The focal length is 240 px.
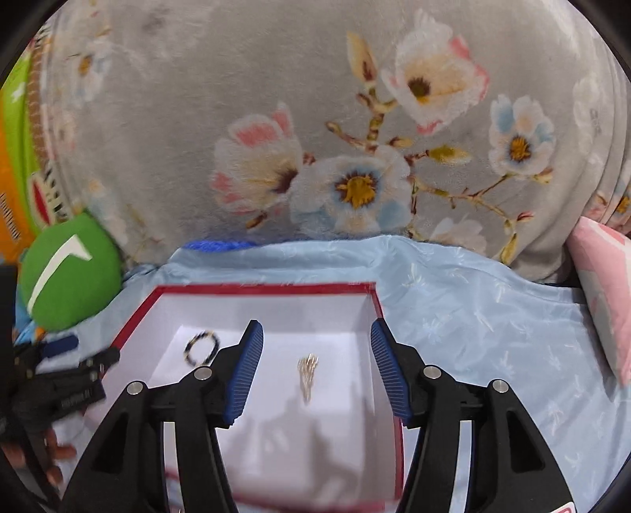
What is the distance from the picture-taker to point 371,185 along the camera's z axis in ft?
1.24

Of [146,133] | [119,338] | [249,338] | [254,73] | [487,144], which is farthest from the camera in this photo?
[146,133]

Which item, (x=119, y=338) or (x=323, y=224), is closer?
(x=119, y=338)

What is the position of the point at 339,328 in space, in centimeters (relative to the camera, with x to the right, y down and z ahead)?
(3.2, 8.9, 33.9)

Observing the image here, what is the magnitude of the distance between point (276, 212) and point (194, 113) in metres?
0.24

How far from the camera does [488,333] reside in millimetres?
296

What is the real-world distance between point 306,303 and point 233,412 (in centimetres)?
25.2

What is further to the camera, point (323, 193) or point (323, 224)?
point (323, 224)

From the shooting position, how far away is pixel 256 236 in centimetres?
47.4

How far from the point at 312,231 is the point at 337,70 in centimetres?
28.7

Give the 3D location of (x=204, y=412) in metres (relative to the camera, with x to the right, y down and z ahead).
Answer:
(-0.033, 0.044, 0.058)

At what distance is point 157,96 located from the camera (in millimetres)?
273

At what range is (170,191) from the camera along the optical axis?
40.5cm

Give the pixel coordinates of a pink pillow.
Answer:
(603,292)

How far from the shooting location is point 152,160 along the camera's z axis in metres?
0.36

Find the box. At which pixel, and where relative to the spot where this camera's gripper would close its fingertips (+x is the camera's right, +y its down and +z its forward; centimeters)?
(252, 289), offset (-8.5, -0.5, 18.4)

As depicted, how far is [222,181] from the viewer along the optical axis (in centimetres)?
39.3

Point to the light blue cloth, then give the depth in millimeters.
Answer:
(493, 316), 318 millimeters

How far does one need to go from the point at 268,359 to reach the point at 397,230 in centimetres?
31.8

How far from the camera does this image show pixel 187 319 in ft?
1.17
